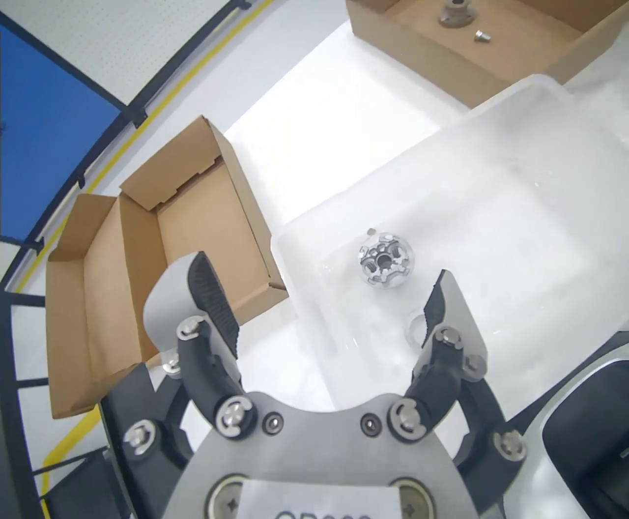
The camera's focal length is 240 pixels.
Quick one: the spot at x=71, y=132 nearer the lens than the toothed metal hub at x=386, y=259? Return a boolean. False
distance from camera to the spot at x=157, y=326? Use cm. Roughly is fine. 9cm.
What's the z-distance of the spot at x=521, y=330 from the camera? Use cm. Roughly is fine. 22cm.
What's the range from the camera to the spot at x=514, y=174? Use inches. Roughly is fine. 10in.
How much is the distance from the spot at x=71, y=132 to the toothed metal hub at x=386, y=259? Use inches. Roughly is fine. 79in.
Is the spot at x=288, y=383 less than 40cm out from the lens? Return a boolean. True
